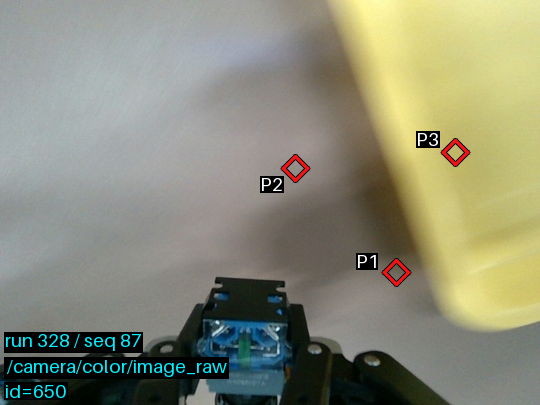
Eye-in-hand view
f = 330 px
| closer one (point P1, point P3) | point P3 |
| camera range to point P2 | 19.0 cm |
